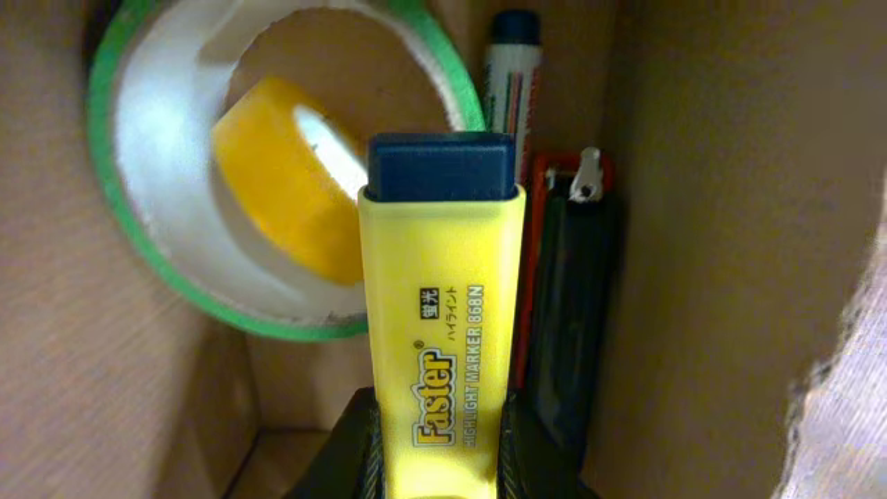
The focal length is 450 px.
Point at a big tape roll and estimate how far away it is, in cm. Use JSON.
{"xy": [173, 47], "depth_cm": 10.6}
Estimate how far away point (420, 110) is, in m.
0.140
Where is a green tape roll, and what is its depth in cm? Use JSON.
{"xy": [118, 35], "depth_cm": 9.5}
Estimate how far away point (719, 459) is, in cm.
8.1
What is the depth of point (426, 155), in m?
0.065
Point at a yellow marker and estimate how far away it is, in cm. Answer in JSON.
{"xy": [441, 200], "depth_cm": 6.8}
